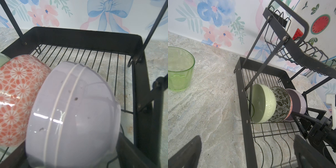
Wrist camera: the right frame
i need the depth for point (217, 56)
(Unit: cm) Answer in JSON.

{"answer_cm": 43.2}

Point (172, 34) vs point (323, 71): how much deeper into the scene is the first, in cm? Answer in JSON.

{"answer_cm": 17.7}

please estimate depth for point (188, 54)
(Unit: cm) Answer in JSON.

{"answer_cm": 25.1}

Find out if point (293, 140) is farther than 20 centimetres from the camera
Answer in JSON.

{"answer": true}

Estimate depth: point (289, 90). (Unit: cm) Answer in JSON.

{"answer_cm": 34.5}

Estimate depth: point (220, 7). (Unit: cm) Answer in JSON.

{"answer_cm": 38.8}

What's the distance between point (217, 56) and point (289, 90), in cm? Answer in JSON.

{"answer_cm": 33.7}

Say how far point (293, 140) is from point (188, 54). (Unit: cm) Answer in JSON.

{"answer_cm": 42.2}

